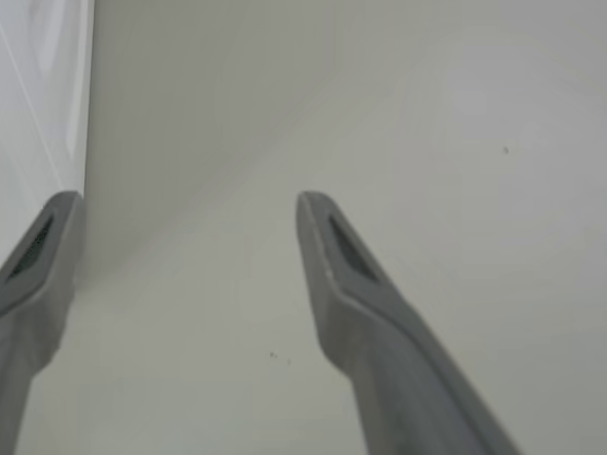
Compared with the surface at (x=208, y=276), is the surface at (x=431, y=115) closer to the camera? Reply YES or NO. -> NO
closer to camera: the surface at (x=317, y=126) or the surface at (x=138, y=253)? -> The surface at (x=138, y=253) is closer to the camera.
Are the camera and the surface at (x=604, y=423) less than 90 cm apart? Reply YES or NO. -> YES
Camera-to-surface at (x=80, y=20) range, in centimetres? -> It's about 52.9 cm away.
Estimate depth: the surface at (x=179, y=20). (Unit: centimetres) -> Its depth is about 66.1 cm.
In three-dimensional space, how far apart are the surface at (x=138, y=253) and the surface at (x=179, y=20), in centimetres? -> My estimate is 34.1 cm.
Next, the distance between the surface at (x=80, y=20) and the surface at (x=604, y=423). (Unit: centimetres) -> Approximately 58.9 cm.
